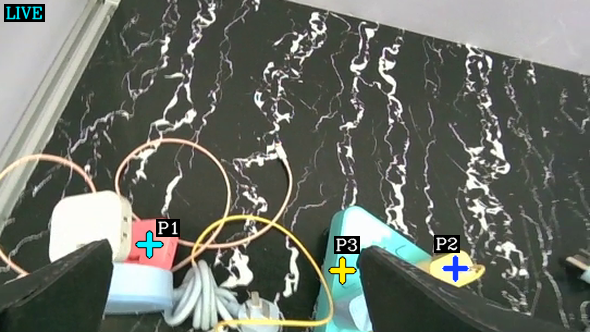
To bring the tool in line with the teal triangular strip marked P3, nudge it right.
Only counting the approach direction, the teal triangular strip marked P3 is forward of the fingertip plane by 11.9 cm.
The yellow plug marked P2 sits 28.4 cm from the gripper's fingertips.
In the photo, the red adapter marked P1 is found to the left of the gripper.
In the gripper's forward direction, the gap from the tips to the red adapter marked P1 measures 13.4 cm.
